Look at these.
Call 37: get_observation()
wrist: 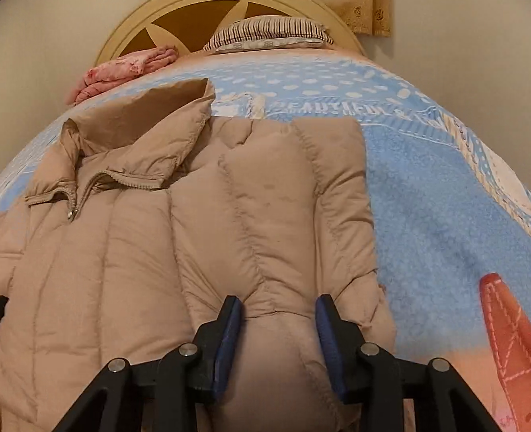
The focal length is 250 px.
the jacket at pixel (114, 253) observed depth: 5 inches
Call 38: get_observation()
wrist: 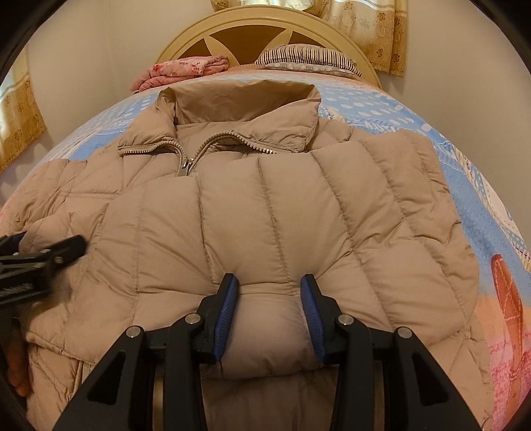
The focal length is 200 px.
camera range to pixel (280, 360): 3 inches
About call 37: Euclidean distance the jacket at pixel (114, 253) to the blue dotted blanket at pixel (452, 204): 10 inches
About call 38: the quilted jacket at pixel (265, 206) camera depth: 5 inches
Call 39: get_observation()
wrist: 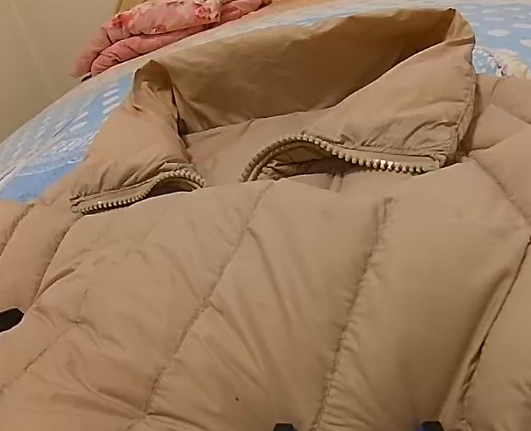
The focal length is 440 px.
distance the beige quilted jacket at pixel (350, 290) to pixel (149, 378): 3 inches
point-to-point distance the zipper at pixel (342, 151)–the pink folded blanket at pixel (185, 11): 43 inches
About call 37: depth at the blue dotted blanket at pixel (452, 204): 6 inches
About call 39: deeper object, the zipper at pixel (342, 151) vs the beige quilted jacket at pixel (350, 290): The zipper
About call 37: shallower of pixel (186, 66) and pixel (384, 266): Pixel (384, 266)
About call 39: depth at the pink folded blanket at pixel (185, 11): 44 inches
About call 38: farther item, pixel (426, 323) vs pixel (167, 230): Pixel (167, 230)
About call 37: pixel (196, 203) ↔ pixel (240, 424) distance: 4 inches
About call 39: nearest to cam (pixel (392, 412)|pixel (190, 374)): Pixel (392, 412)
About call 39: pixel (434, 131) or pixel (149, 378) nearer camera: Pixel (149, 378)
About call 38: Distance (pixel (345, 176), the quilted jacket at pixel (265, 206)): 2 inches
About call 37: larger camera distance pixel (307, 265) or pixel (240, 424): Pixel (307, 265)
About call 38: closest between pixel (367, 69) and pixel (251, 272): Pixel (251, 272)
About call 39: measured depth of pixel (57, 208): 12 inches
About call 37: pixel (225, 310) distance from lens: 4 inches
